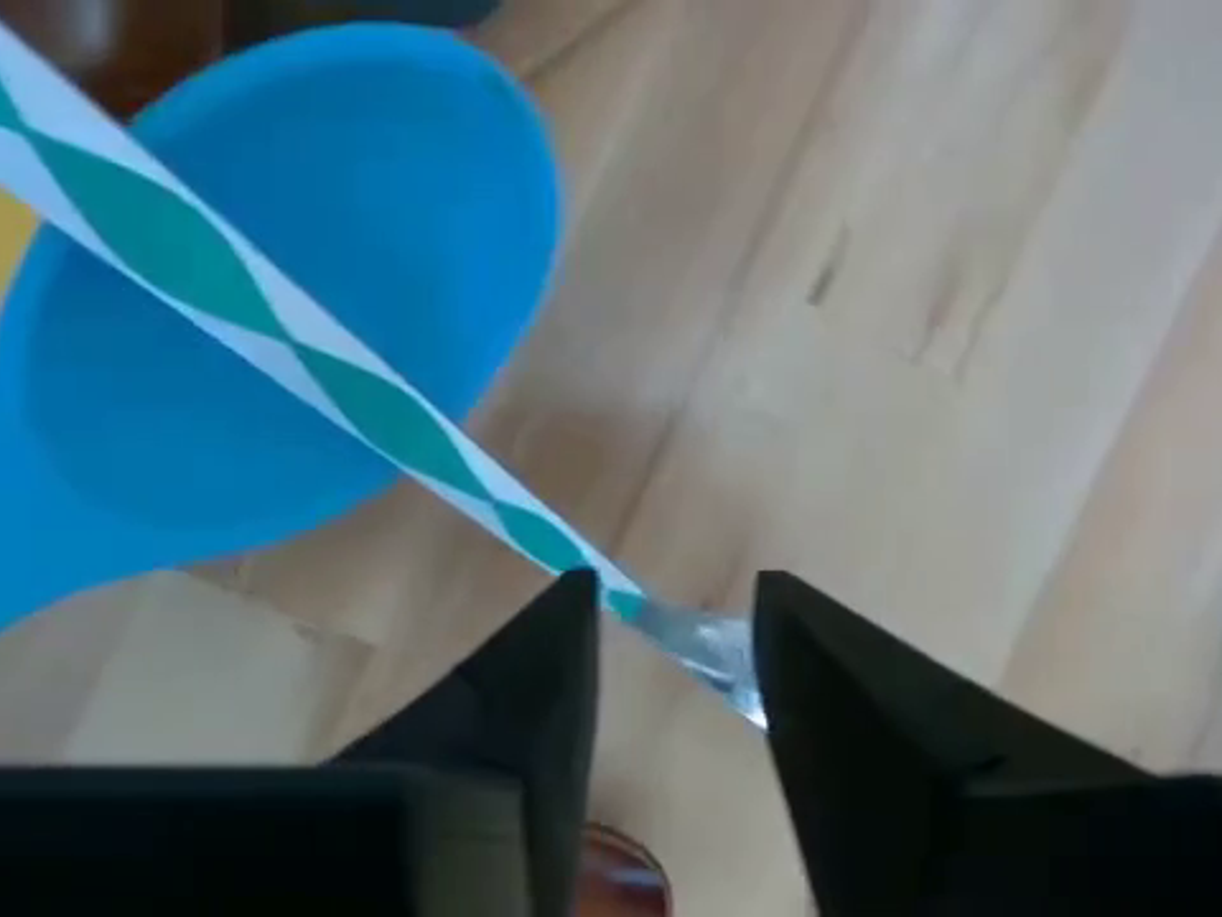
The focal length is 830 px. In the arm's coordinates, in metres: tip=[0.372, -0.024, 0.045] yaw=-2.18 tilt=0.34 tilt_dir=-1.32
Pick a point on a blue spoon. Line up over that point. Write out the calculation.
Blue spoon: at (355, 138)
Spot straight below the gripper: (590, 526)
Offset right in the image ~ -0.041 m
Offset up in the image ~ 0.059 m
Image right, in the arm's axes = (cos(yaw), sin(yaw)) = (cos(-2.18), sin(-2.18)) = (-0.572, -0.820)
Image up, in the arm's axes = (-sin(yaw), cos(yaw)) = (0.820, -0.572)
Move = offset right * image right + offset up * image up = -0.041 * (-0.572, -0.820) + 0.059 * (0.820, -0.572) = (0.072, 0.000) m
Target = tip + move = (0.372, -0.024) + (0.072, 0.000) = (0.444, -0.024) m
Distance to move = sqrt(0.072**2 + 0.000**2) = 0.072 m
Already lined up (within 0.02 m)? 0.072 >= 0.02, so no
